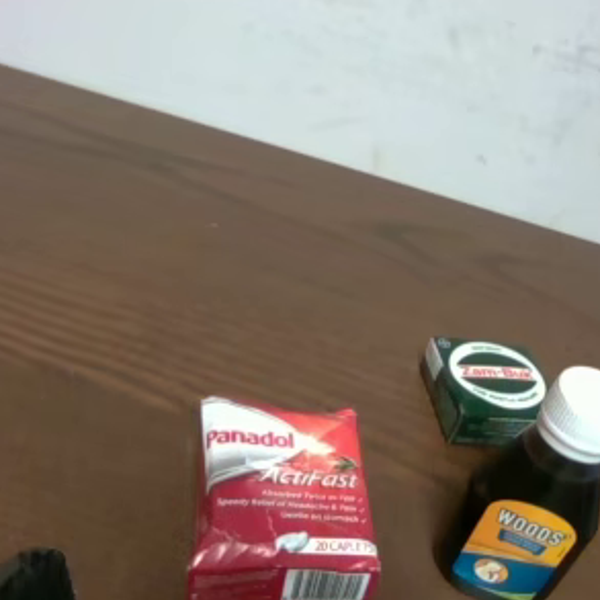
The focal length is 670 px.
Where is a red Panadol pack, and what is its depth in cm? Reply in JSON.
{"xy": [283, 558], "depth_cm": 23.8}
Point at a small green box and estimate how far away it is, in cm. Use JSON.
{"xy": [484, 379], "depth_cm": 36.0}
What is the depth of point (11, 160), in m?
0.483
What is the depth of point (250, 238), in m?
0.478
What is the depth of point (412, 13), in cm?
54.2
